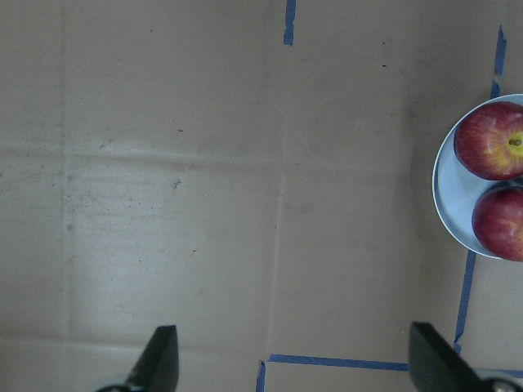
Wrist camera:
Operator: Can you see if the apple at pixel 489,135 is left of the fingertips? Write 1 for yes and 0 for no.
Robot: 0
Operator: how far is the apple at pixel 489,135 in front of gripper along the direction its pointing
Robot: 8.4 inches
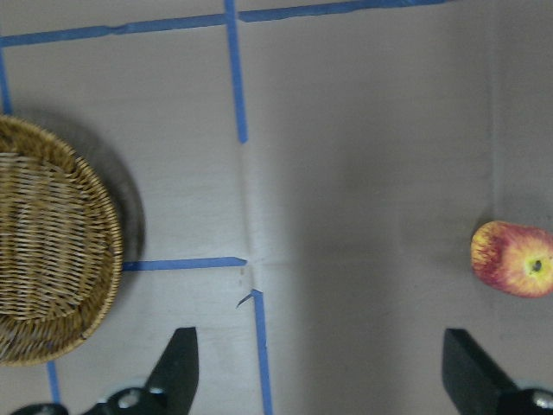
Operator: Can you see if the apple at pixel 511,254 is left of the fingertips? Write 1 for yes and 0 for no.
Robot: 0
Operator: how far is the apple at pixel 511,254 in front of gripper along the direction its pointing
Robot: 6.9 inches
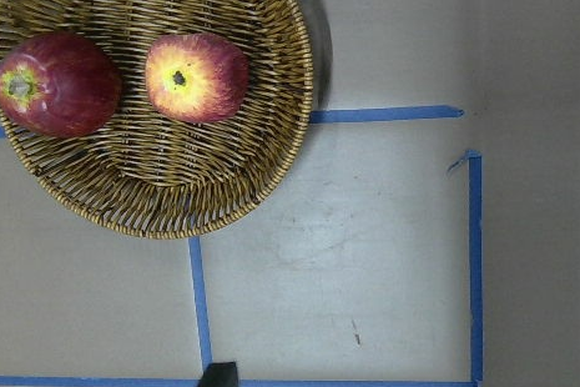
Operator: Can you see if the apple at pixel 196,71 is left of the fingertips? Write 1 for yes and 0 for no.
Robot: 1
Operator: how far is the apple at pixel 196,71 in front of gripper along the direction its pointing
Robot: 9.9 inches
